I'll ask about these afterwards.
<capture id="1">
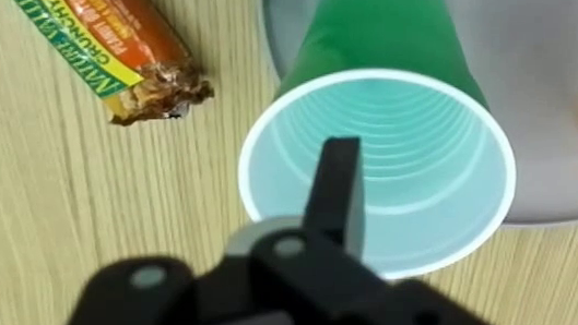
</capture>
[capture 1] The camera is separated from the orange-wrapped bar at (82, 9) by 34.5 cm.
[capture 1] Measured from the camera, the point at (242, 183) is 28.1 cm away.
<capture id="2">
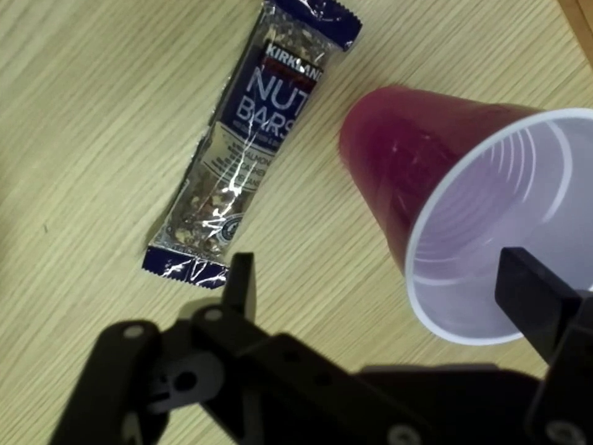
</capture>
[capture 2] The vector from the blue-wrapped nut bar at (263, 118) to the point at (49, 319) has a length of 17.1 cm.
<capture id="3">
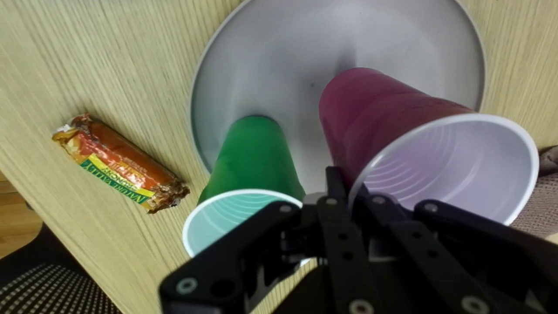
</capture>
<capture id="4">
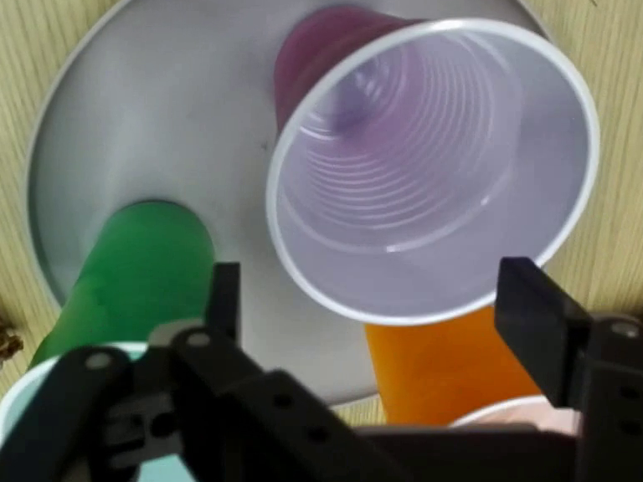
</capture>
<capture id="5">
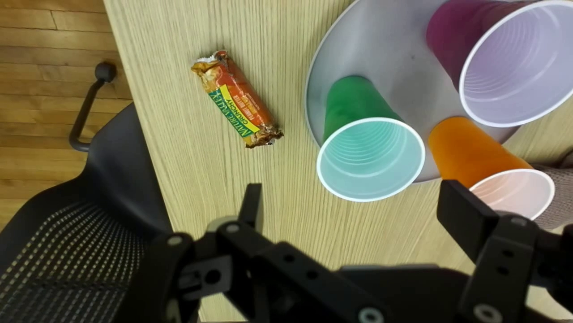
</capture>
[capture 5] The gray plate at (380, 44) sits 33.8 cm from the camera.
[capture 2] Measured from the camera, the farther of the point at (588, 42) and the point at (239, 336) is the point at (588, 42).
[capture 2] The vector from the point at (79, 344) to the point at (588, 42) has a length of 136.2 cm.
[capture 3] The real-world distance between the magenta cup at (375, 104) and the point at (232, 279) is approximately 10.8 cm.
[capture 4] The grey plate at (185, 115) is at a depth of 27.0 cm.
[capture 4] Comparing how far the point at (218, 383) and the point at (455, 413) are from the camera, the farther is the point at (455, 413).
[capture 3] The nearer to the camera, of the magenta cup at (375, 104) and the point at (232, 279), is the point at (232, 279).
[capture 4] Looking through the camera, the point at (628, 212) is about 34.6 cm away.
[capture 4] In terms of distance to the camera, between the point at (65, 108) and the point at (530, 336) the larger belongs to the point at (65, 108).
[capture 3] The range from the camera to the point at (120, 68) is 26.5 cm.
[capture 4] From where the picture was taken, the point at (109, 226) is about 27.8 cm away.
